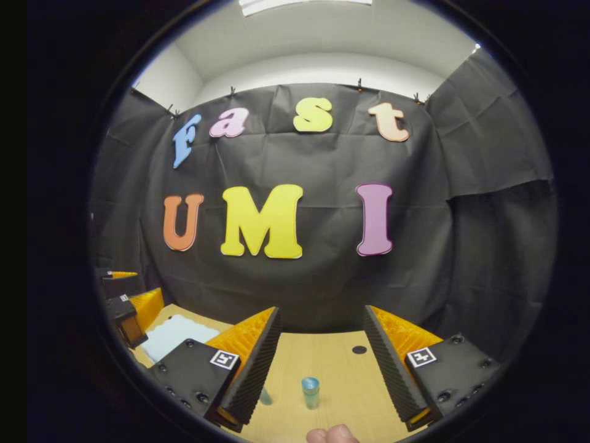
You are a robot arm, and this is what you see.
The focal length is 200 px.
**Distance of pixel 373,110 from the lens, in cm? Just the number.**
84.9

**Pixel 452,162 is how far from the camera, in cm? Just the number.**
74.0

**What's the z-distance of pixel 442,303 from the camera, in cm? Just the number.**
69.0

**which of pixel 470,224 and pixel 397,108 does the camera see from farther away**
pixel 397,108

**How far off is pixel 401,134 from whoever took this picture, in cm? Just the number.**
82.2

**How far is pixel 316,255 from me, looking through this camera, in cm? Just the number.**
74.4

